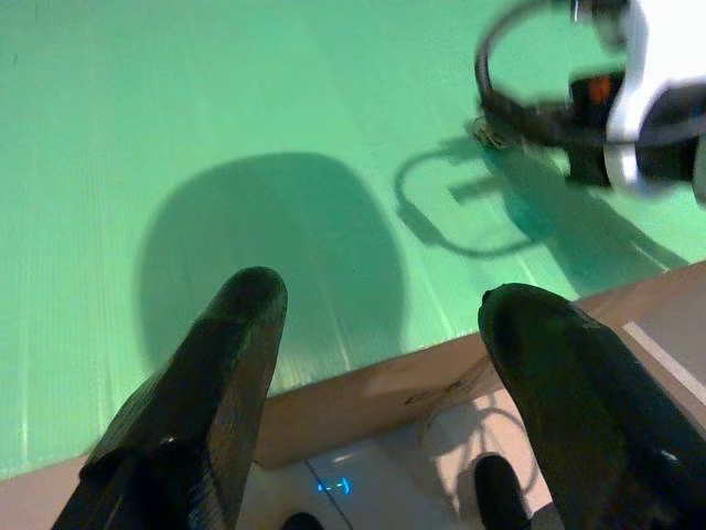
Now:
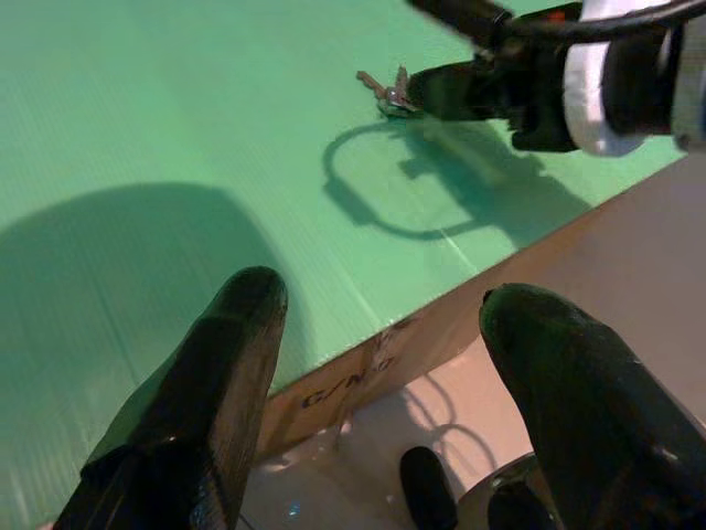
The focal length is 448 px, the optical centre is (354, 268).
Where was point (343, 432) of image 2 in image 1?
[427, 429]
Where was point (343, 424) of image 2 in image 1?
[426, 422]
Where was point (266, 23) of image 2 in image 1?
[428, 71]
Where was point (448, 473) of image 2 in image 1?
[521, 486]
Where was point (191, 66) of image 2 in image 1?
[367, 108]
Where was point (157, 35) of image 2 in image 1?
[340, 80]
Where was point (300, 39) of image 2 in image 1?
[457, 87]
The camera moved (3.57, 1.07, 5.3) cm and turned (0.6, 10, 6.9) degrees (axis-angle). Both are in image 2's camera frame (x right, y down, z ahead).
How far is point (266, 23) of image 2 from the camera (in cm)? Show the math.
Same point in image 1: (428, 71)
Lens distortion: small
Without the rotation = (428, 71) rotated by (-0.6, -10, -6.9) degrees = (326, 76)
Parallax in x = 326 - 266 = 60 px
Pixels from centre = 326 - 354 = -28 px
Depth = (focal length × move right - pixels from centre × move ahead) / parallax = (448 × 3.57 - (-28) × 5.3) / 60 = (1599.36 - (-148.4)) / 60 = 1747.76 / 60 = 29.1 cm
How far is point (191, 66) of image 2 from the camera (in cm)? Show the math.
Same point in image 1: (367, 108)
Lens distortion: small
Without the rotation = (367, 108) rotated by (-0.6, -10, -6.9) degrees = (269, 115)
Parallax in x = 269 - 191 = 78 px
Pixels from centre = 269 - 354 = -85 px
Depth = (focal length × move right - pixels from centre × move ahead) / parallax = (448 × 3.57 - (-85) × 5.3) / 78 = (1599.36 - (-450.5)) / 78 = 2049.86 / 78 = 26.3 cm
